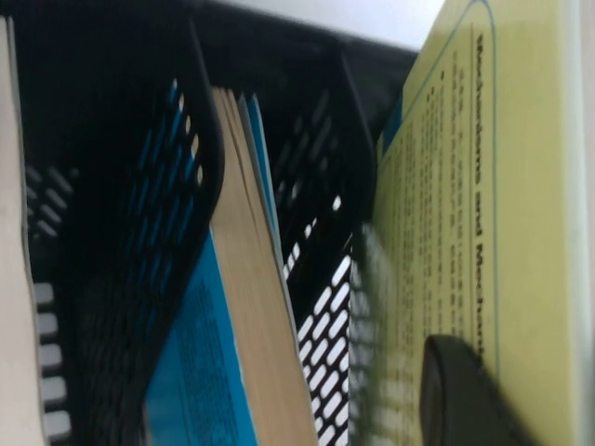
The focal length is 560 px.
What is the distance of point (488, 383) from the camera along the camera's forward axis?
8.9cm

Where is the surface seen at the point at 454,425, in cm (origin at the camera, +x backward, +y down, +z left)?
(-7.8, 2.7, -2.2)

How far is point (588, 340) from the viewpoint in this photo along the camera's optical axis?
0.072 metres

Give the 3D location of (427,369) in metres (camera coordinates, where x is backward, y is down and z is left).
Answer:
(-0.108, 0.027, -0.026)

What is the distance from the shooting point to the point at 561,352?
0.249 ft

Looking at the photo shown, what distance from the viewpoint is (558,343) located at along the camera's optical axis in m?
0.077

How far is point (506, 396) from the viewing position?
0.090 m

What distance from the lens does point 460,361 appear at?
0.096 m

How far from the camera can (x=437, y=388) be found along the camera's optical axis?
93 millimetres

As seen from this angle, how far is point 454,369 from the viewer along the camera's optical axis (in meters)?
0.093

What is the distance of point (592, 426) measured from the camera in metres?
0.071
